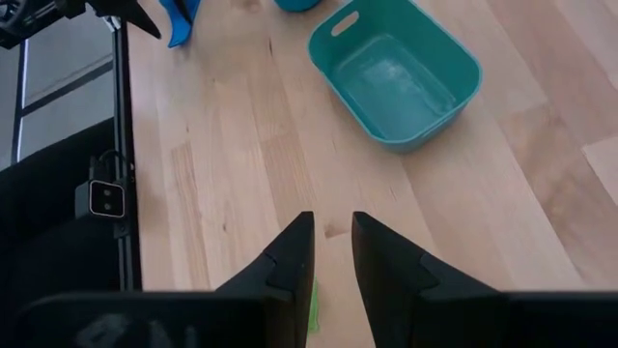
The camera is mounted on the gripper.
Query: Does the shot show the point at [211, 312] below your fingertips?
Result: Yes
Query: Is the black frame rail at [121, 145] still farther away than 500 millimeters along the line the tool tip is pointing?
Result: No
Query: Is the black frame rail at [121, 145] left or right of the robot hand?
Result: Left
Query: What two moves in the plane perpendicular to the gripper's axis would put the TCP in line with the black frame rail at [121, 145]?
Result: 279 millimeters to the left / 62 millimeters down
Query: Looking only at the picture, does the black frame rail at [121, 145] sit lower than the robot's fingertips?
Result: No
